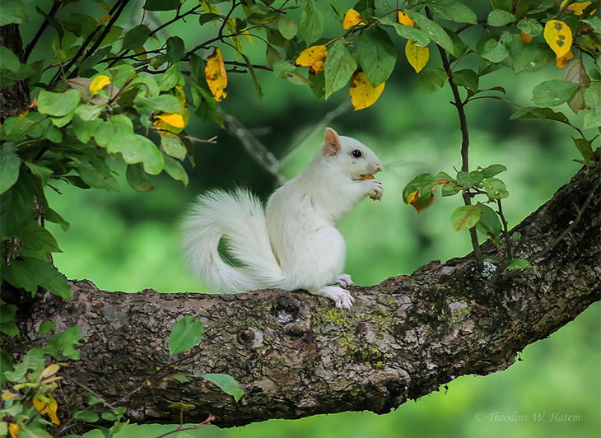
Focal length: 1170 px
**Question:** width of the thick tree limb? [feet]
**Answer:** roughly 0.4 feet

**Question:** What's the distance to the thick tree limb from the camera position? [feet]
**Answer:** roughly 4.3 feet

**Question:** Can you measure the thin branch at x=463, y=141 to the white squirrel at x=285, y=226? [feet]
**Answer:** roughly 0.9 feet

